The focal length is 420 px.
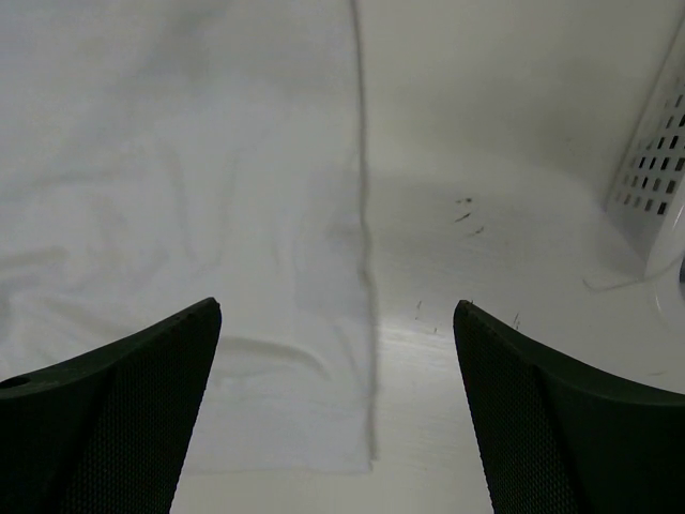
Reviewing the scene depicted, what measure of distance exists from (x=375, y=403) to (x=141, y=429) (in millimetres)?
239

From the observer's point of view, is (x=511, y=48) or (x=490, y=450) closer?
(x=490, y=450)

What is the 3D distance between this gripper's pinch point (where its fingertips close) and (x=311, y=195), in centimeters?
13.2

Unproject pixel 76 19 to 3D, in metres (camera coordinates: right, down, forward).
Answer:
(-0.152, -0.129, 0.229)

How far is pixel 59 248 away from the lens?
266mm

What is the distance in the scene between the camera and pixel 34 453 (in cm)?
6.4

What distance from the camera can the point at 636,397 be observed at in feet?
0.213

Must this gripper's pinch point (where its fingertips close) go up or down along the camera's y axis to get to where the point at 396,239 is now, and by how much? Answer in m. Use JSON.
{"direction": "up", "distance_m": 0.029}

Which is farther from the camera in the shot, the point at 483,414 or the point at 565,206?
the point at 565,206

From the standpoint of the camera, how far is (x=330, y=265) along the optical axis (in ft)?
0.920

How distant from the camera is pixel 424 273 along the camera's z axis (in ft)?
0.934

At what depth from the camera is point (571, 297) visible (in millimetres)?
293

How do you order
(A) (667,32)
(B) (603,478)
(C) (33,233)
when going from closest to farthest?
(B) (603,478), (A) (667,32), (C) (33,233)

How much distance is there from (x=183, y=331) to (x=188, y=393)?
0.019 metres

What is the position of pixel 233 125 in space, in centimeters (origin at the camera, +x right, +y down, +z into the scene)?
(-7.1, -7.7, 25.3)

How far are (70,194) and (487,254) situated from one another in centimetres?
26.6

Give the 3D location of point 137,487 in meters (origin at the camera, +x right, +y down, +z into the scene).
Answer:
(-0.048, 0.053, 0.094)

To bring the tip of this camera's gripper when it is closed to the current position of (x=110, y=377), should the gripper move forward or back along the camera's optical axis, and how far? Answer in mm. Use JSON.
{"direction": "back", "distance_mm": 66}

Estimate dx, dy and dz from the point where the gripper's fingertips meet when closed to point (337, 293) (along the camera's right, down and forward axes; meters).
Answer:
(-0.004, 0.008, 0.138)

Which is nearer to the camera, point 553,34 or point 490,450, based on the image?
point 490,450

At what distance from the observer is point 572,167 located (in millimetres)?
267

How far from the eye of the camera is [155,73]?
241 mm

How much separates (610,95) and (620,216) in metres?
0.076

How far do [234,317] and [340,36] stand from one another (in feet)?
0.625

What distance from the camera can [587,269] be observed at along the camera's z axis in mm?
288

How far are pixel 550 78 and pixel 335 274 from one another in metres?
0.180

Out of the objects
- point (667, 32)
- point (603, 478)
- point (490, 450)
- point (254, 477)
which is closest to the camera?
point (603, 478)
